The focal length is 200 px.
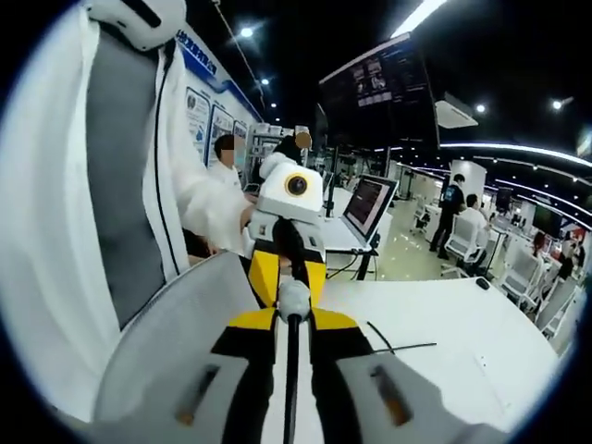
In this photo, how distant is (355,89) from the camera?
58.3cm

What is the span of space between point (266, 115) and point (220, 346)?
5306 mm

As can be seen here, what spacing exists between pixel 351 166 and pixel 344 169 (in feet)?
0.771

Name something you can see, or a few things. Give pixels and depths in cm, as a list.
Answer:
- laptop (370, 208): 68.0 cm
- gland (294, 298): 12.0 cm

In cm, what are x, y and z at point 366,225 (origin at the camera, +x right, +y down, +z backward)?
(24.9, 0.5, -66.2)

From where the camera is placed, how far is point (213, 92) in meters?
2.058

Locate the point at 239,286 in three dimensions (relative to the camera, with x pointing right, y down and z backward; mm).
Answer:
(-114, 124, -361)

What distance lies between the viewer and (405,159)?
5048mm

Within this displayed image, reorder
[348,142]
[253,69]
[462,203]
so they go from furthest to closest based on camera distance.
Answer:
1. [253,69]
2. [462,203]
3. [348,142]

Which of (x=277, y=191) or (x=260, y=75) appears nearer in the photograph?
(x=277, y=191)

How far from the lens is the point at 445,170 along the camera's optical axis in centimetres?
458.6

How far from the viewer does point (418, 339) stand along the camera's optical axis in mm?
394

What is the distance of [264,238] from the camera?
183 mm

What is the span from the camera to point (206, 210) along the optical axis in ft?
1.003

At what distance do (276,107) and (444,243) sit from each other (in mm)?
4874

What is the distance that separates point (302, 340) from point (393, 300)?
0.368 meters

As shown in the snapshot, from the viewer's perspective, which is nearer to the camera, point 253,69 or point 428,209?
point 253,69

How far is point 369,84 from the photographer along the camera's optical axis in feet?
1.669
